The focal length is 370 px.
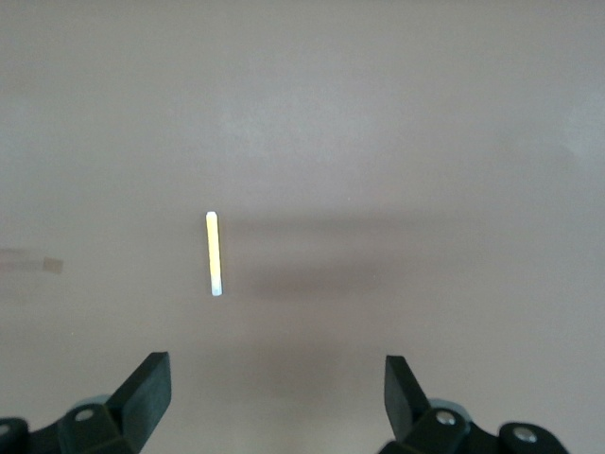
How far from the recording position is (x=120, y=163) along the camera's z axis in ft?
1.816

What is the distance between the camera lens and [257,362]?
61.1 centimetres

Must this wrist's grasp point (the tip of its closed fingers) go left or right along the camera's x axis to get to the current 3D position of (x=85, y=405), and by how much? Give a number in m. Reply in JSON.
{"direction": "left", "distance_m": 0.058}

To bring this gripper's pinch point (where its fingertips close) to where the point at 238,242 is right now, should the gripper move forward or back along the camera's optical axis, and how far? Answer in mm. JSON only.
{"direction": "forward", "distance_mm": 414}

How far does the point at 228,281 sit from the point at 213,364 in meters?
0.148

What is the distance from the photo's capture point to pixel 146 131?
54.7cm

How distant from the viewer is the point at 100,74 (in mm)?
532

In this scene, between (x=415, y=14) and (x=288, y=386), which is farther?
(x=288, y=386)

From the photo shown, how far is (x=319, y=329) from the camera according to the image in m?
0.605

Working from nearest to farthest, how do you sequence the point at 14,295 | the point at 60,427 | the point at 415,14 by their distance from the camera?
the point at 60,427
the point at 415,14
the point at 14,295

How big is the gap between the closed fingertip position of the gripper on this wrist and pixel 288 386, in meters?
0.502

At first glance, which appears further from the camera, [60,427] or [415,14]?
[415,14]

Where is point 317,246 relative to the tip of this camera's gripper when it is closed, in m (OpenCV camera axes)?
(0.030, -0.031, 0.418)

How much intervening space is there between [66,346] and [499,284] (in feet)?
2.370

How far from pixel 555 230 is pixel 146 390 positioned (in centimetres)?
65.4

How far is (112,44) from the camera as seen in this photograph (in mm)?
526

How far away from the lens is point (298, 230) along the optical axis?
0.577m

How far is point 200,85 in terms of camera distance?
0.538m

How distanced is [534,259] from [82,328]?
29.50 inches

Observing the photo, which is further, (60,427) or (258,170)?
(258,170)

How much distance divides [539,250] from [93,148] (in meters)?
0.722

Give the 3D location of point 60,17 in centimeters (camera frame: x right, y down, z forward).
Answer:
(-35.0, -30.2, 51.8)

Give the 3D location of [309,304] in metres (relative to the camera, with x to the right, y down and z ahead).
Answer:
(0.008, 0.123, 0.597)

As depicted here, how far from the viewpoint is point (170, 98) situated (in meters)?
0.540

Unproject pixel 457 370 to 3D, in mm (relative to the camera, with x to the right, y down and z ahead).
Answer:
(261, 243, 623)

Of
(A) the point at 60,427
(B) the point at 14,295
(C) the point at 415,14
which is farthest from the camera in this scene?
(B) the point at 14,295

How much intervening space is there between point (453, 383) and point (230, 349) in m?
0.387
